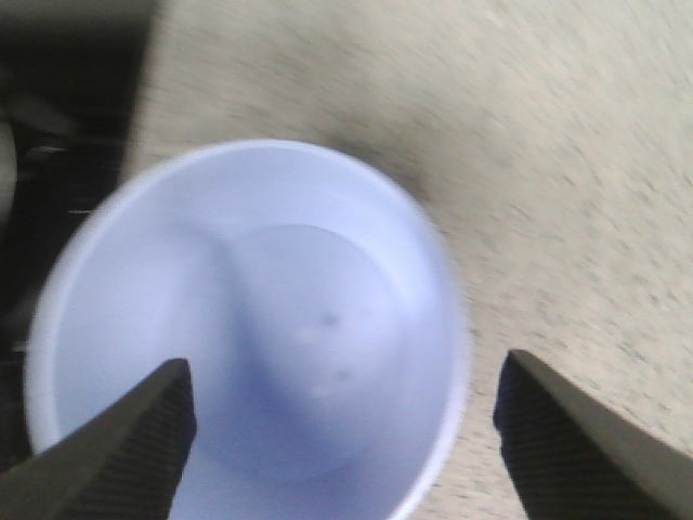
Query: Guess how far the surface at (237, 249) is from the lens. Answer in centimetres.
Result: 25.3
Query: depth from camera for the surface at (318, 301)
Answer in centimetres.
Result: 24.3
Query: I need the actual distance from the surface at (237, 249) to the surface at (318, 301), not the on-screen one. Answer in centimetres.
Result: 4.7
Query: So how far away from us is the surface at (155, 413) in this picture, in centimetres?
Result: 9.2
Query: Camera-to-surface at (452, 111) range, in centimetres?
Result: 26.6
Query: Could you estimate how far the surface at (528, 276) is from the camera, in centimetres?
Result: 24.5
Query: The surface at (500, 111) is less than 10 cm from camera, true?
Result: No
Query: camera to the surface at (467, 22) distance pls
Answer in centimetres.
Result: 27.7
